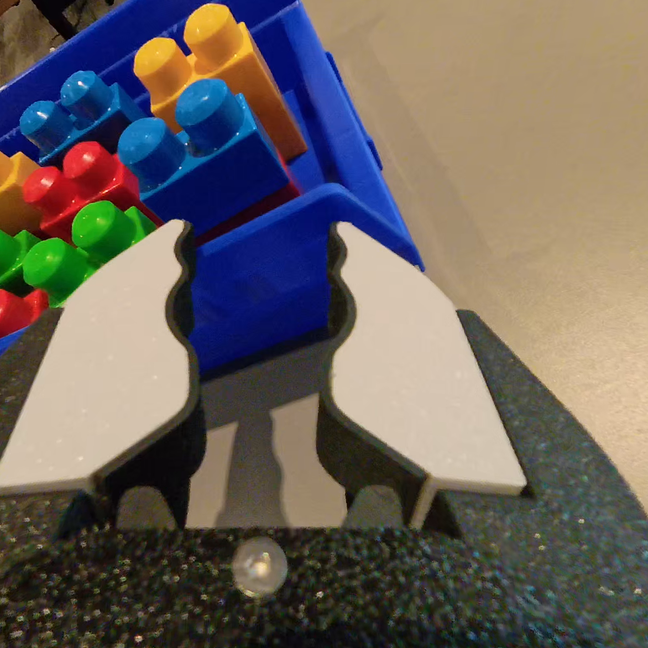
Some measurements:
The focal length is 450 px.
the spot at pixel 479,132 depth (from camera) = 9 inches.
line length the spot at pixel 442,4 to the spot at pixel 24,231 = 12 inches.
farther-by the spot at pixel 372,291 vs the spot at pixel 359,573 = 2 inches.
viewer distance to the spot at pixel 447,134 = 9 inches.
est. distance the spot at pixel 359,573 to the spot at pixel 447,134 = 9 inches.
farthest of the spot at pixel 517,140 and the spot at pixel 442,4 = The spot at pixel 442,4.
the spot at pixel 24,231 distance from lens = 9 inches.
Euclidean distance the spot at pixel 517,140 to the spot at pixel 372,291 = 7 inches.
